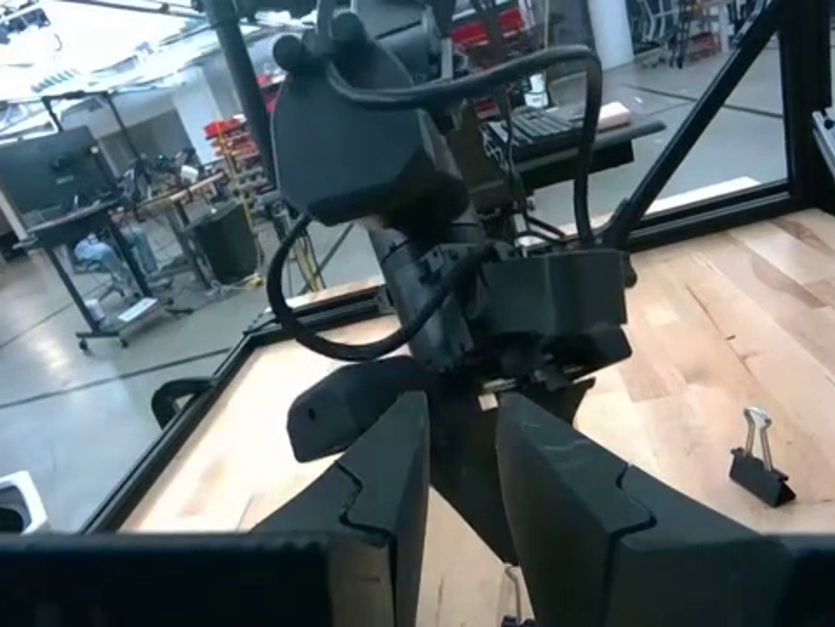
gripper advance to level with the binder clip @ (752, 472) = 179mm
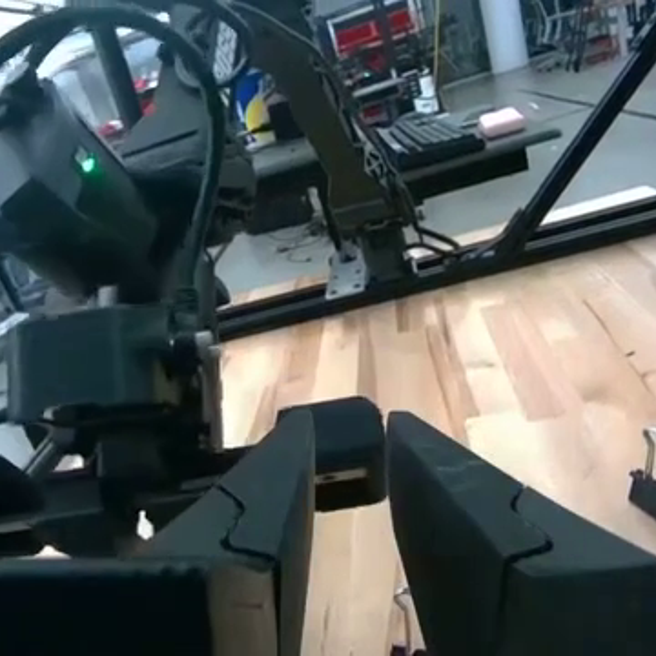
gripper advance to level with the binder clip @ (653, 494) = 179mm
